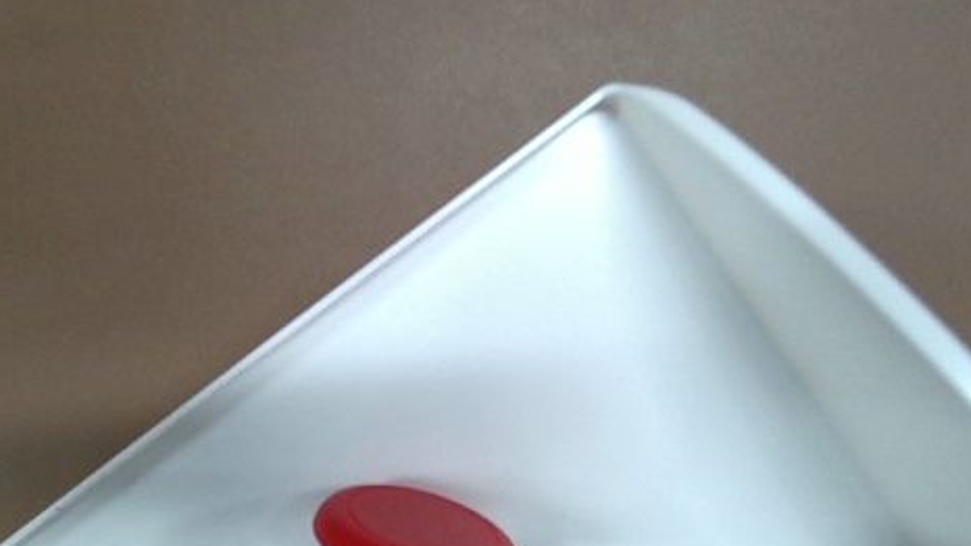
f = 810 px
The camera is 0.308 meters above the table.
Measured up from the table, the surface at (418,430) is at 0.147 meters.
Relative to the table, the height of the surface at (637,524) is 0.147 meters.
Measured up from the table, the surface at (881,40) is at 0.000 meters.
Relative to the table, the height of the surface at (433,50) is 0.000 meters.
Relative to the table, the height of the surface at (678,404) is 0.147 meters.
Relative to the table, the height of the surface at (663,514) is 0.147 meters.
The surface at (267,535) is 0.148 meters above the table.
